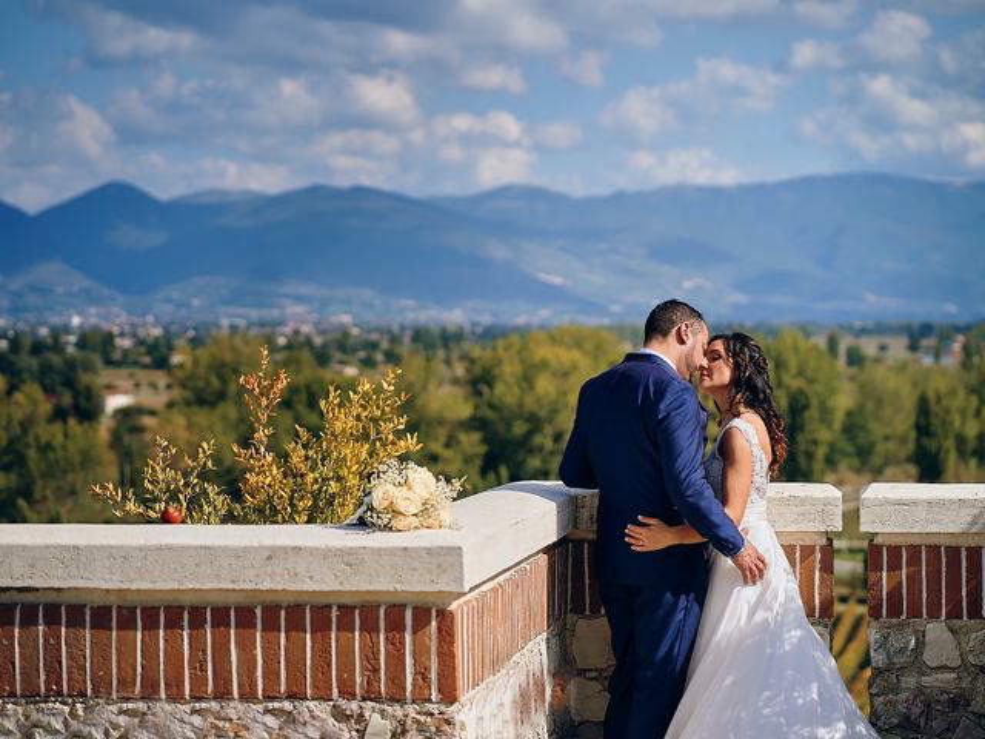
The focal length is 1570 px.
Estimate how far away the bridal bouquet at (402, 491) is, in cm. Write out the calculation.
Edges: (363, 497), (456, 497)
Actual size ≈ 28.1 cm
Size in the image = 456 - 363 = 93 px
Distance from the camera = focal length · actual size / size in the image = 1570 · 28.1 / 93 = 474.4 cm
